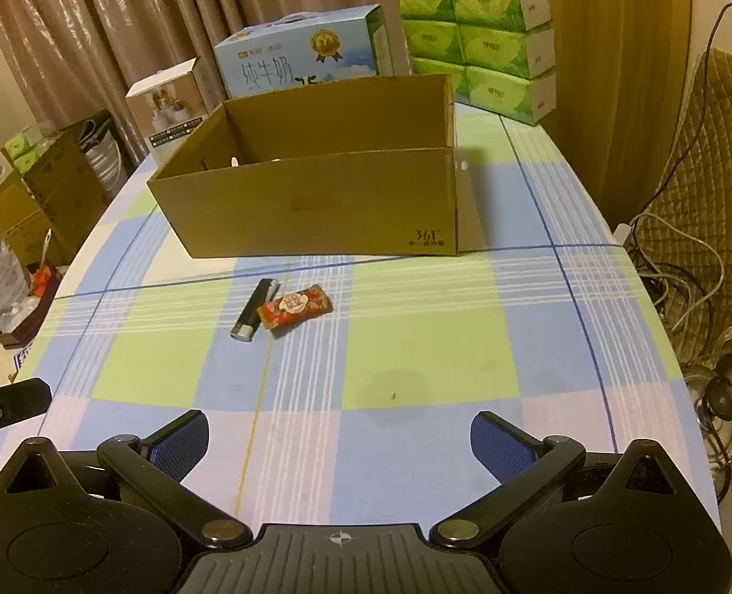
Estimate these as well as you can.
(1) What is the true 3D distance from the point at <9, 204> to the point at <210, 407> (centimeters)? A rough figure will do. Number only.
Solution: 120
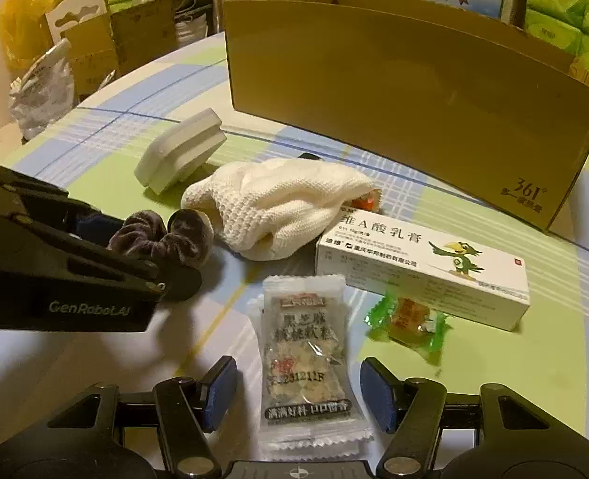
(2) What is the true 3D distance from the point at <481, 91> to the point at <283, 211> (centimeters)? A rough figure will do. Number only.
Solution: 17
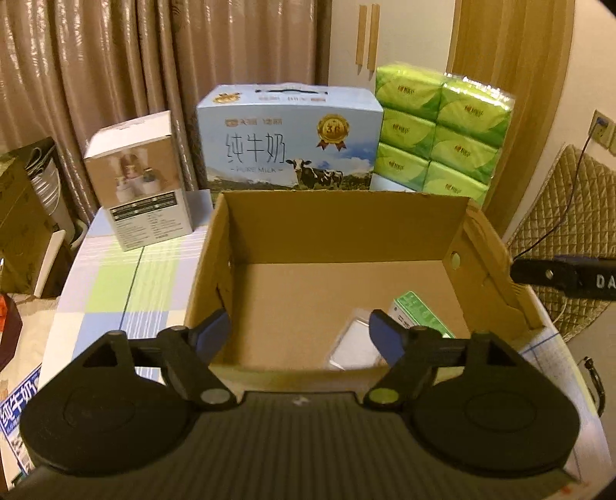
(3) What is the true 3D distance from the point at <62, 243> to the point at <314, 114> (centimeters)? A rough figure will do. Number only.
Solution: 123
